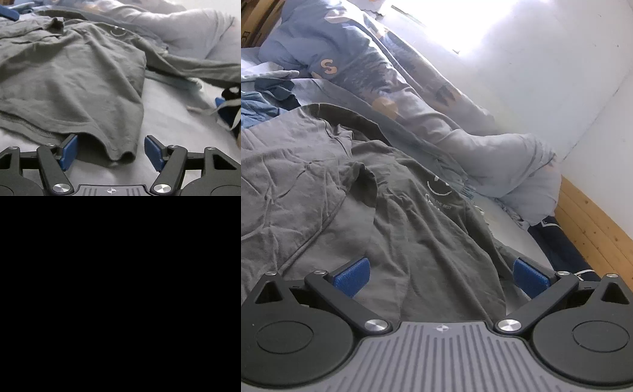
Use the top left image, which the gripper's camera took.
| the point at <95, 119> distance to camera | 7.4 inches |
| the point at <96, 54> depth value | 12.5 inches |
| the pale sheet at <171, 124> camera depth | 9.8 inches |
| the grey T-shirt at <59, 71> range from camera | 9.2 inches |
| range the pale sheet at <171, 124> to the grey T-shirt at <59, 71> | 7.1 inches |
